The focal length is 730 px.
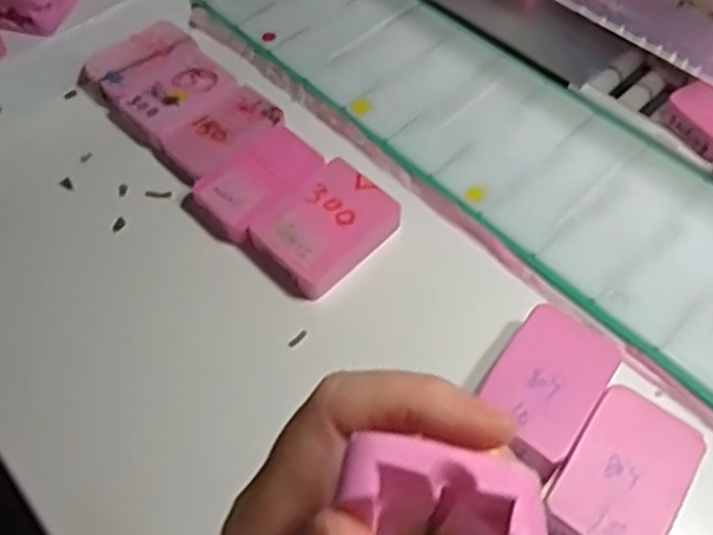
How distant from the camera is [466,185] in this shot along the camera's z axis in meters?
0.434

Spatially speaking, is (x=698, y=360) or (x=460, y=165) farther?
(x=460, y=165)

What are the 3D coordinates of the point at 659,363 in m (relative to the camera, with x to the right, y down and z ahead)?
(0.151, 0.045, 0.383)

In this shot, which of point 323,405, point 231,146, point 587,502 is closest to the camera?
point 323,405

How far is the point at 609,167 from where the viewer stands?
1.442 ft

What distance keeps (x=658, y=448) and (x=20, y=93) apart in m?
0.417

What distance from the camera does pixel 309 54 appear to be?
49.1 centimetres

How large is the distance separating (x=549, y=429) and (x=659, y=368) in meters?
0.080

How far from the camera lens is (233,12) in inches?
20.11

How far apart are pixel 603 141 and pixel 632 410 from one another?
0.580 ft

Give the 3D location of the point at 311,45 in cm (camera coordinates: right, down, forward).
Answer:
(-3.2, -15.6, 49.5)

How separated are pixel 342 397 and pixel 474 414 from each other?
33 mm

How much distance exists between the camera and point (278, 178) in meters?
0.422

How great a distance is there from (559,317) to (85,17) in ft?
1.157

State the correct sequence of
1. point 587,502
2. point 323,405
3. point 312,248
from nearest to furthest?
point 323,405 → point 587,502 → point 312,248

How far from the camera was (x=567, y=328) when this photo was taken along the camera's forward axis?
0.372 m

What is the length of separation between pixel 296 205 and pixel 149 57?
161mm

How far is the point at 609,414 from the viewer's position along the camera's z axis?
1.146 feet

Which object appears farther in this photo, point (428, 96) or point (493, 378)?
point (428, 96)

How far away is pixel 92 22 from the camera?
46.4cm

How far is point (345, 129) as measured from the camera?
463 millimetres

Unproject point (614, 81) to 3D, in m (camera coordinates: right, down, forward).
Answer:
(0.175, -0.127, 0.489)
